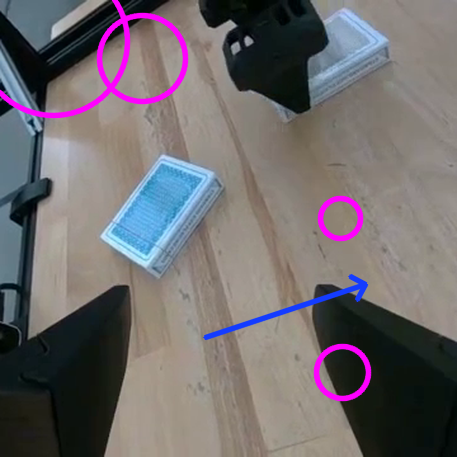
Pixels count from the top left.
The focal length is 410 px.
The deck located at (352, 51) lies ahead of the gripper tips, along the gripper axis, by 24.2 centimetres.
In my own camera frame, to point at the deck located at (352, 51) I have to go up.
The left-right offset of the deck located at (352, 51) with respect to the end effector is 11.8 centimetres right.
